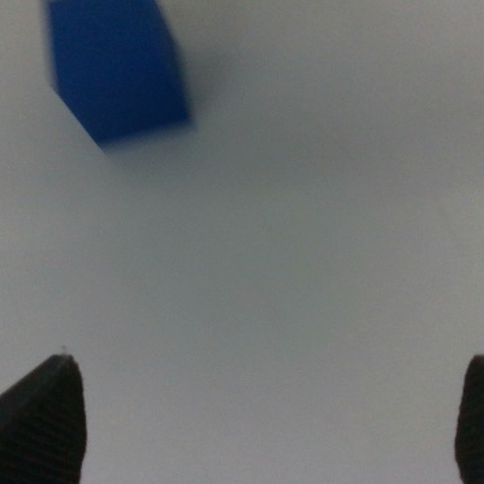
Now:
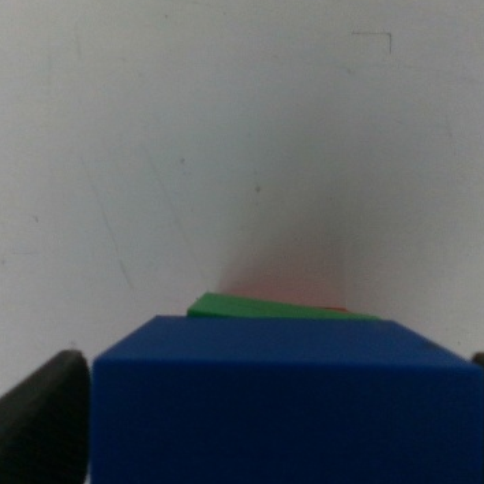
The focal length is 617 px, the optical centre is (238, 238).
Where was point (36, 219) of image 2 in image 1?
out of view
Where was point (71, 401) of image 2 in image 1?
on the gripper
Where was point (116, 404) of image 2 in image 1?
moved
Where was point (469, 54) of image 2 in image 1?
out of view
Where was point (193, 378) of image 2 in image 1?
moved
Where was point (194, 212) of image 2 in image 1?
out of view
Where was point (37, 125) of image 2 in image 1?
out of view
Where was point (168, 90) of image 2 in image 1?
out of view
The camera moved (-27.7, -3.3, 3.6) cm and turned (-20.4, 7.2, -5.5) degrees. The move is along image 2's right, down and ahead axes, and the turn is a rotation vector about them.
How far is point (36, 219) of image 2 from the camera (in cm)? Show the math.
Match in image 1: out of view, so can't triangulate
Depth by eye ≈ 23.4 cm
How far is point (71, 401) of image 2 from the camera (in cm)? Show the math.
Match in image 1: it moves with the camera, so can't triangulate
Depth by eye ≈ 10.8 cm
